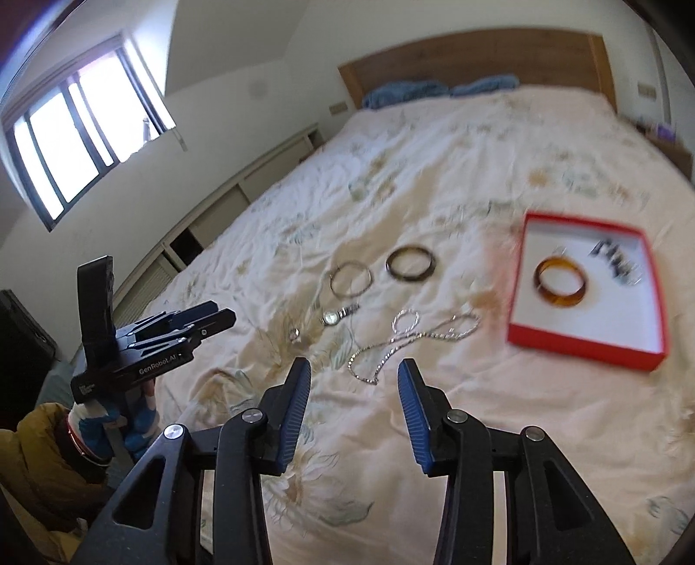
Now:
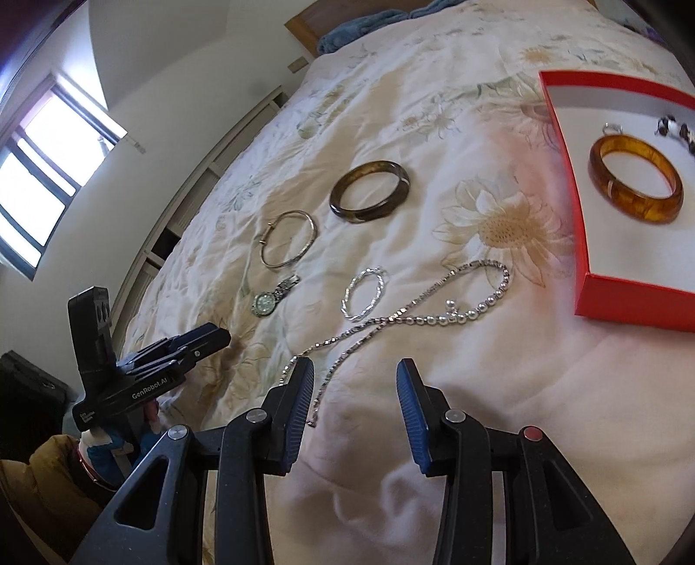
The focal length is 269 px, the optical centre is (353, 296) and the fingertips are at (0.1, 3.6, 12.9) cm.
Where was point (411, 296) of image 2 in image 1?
[433, 325]
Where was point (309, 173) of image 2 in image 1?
[369, 238]
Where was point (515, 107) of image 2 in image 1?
[507, 228]
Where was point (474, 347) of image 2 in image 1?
[459, 350]
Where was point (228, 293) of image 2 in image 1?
[299, 304]
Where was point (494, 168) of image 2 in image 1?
[483, 269]
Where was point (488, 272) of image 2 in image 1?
[470, 319]
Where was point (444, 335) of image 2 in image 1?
[447, 344]
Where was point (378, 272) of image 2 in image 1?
[415, 311]
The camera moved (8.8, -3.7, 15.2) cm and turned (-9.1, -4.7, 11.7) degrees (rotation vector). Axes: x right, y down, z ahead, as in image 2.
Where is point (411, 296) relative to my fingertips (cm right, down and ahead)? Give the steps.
In image 1: (433, 325)
Lens distortion: small
Without the rotation = (433, 325) rotated by (9.1, 4.7, -11.7) degrees = (458, 263)
Disparity in x = 458 − 411 = 47 px
Pixels from centre = 458 − 353 = 105 px
Depth = (focal length × move right − pixels from centre × move ahead) / disparity = (269 × 8.8 − 105 × 15.2) / 47 = (2367.2 − 1596) / 47 = 771.2 / 47 = 16.4 cm
Right of the camera = (x − centre x) × depth / focal length = (411 − 353) × 16.4 / 269 = 3.5 cm
Down from the camera = (y − centre y) × depth / focal length = (296 − 296) × 16.4 / 269 = 0.0 cm
Offset = (right, down, depth) − fingertips = (3.5, 0.0, 16.4) − (0.1, 3.6, 12.9) = (3.4, -3.6, 3.5) cm
Between the fingers? no
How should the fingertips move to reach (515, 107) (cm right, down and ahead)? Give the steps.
In image 1: (507, 228)
Lens distortion: too large to triangulate
Estimated depth ≈ 16.7 cm
Right of the camera ≈ 14.9 cm
Down from the camera ≈ -17.5 cm
Offset = (right, down, depth) − fingertips = (14.9, -17.5, 16.7) − (0.1, 3.6, 12.9) = (14.8, -21.1, 3.8) cm
Between the fingers? no
